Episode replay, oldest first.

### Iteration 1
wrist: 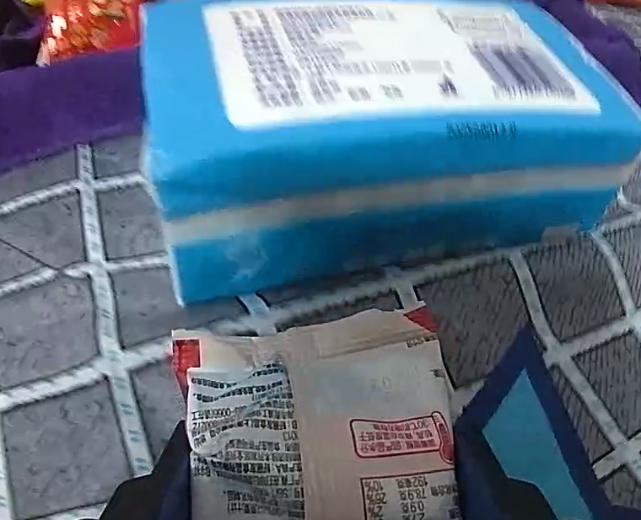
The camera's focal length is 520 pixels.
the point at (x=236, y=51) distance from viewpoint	131 mm
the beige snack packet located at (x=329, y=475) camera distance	98 mm
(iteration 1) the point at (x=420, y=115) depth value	123 mm
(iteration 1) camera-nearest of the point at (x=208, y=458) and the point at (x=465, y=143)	The point at (x=208, y=458)

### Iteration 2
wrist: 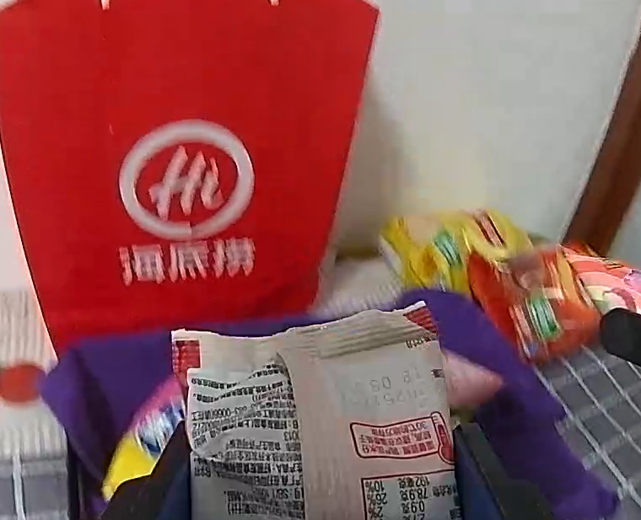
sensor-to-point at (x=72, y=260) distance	324 mm
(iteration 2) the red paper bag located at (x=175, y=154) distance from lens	301 mm
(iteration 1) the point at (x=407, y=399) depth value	111 mm
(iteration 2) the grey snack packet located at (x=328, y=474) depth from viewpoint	97 mm
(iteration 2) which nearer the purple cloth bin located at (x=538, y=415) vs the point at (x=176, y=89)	The point at (x=176, y=89)
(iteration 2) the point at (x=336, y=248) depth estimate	553 mm
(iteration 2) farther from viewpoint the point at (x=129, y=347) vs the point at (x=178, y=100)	The point at (x=129, y=347)
